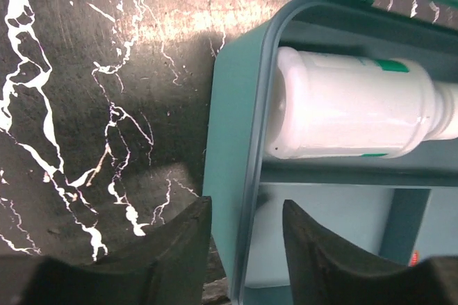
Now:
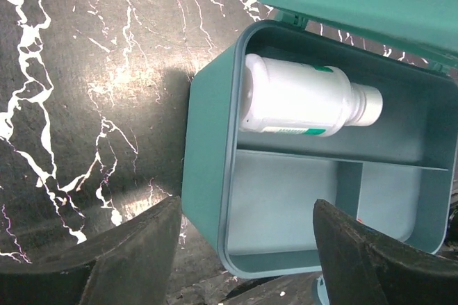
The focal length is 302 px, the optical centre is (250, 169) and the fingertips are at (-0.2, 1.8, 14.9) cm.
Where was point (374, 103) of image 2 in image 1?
out of view
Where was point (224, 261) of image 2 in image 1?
[235, 303]
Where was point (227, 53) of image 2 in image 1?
[256, 36]
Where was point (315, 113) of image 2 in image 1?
[375, 134]
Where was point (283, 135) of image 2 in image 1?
[329, 158]
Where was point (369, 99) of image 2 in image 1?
out of view
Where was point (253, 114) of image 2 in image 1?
[284, 141]
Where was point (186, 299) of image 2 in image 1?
[208, 291]
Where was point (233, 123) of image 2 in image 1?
[256, 150]
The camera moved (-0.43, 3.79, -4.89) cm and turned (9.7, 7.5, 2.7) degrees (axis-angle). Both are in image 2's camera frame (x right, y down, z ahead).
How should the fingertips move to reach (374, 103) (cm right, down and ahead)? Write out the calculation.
Same point in image 1: out of view, so can't triangulate
Depth: about 20.0 cm
Right of the camera = (x - centre x) * depth / focal length = (374 - 250) * 20.0 / 302 = 8.2 cm
Down from the camera = (y - centre y) * depth / focal length = (103 - 169) * 20.0 / 302 = -4.4 cm
Offset = (right, down, depth) - fingertips = (8.2, -4.4, 20.0) - (-0.2, 1.8, 14.9) = (8.4, -6.2, 5.1) cm
Between the fingers? no
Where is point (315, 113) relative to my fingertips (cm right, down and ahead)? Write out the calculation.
Same point in image 1: (375, 134)
Lens distortion: small
Without the rotation = (375, 134) rotated by (-9.7, -7.5, -2.7) degrees = (330, 181)
Disparity in y = 181 - 113 = 68 px
Pixels from centre = 181 - 169 = 12 px
Depth = (focal length * move down - pixels from centre * move ahead) / disparity = (302 * 3.79 - 12 * (-4.89)) / 68 = (1144.58 - (-58.68)) / 68 = 1203.26 / 68 = 17.7 cm
Right of the camera = (x - centre x) * depth / focal length = (315 - 250) * 17.7 / 302 = 3.8 cm
Down from the camera = (y - centre y) * depth / focal length = (113 - 169) * 17.7 / 302 = -3.3 cm
Offset = (right, down, depth) - fingertips = (3.8, -3.3, 17.7) - (-0.2, 1.8, 14.9) = (4.0, -5.1, 2.8) cm
Between the fingers? no
